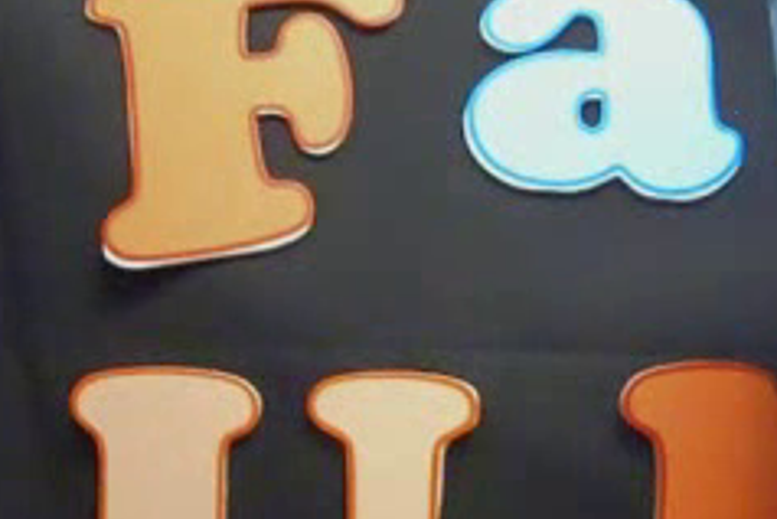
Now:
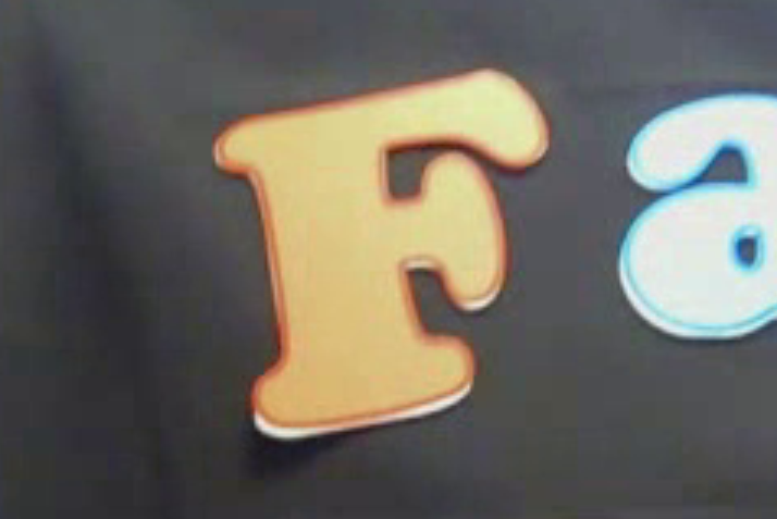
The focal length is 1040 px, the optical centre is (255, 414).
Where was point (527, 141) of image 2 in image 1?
[383, 4]
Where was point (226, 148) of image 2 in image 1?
[96, 3]
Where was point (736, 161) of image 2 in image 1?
[587, 30]
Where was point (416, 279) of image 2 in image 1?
[265, 125]
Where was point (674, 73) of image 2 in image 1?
out of view
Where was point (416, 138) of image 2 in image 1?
out of view
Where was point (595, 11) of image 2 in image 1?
out of view
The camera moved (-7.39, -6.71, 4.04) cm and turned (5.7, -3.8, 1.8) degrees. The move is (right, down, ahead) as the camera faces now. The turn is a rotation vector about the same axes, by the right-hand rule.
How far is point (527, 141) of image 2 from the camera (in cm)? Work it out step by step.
Same point in image 1: (383, 4)
Lens distortion: too large to triangulate
Depth ≈ 84.1 cm
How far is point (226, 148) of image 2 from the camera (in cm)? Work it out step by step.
Same point in image 1: (96, 3)
Lens distortion: too large to triangulate
Depth ≈ 91.3 cm
